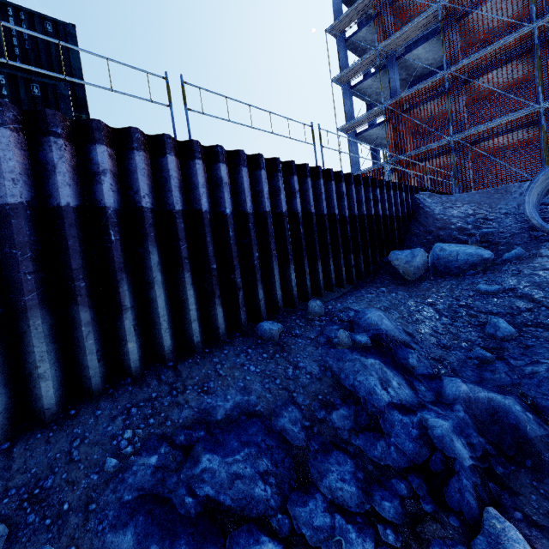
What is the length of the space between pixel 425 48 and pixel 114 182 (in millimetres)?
25585

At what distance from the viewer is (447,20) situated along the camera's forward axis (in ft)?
53.9

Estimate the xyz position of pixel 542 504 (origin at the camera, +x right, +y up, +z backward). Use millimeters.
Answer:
(2804, -2409, -2871)

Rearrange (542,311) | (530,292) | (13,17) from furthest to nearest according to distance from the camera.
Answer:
1. (13,17)
2. (530,292)
3. (542,311)

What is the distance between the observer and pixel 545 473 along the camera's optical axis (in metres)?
3.09

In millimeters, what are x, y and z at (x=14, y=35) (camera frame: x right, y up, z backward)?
(-6761, 6204, -7129)

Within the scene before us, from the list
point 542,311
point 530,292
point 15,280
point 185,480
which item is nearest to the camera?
point 185,480

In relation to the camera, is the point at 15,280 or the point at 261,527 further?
the point at 15,280

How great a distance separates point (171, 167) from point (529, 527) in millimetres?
6296

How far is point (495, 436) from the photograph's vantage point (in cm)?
349

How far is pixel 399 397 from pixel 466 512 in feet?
4.36

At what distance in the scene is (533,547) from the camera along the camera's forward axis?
2584 mm

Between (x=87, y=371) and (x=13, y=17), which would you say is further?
(x=13, y=17)

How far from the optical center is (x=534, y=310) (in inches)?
209

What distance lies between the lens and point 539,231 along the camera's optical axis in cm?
813

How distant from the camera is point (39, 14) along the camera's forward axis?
748 cm

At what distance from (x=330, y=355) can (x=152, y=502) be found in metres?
3.08

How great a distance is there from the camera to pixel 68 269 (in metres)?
3.61

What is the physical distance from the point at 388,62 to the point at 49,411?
27.7 meters

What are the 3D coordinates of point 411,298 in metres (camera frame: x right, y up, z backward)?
(3.35, -0.58, -6.72)

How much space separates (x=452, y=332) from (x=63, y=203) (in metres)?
6.85

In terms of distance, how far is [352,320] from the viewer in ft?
18.2

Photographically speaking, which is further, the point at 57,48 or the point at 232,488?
the point at 57,48
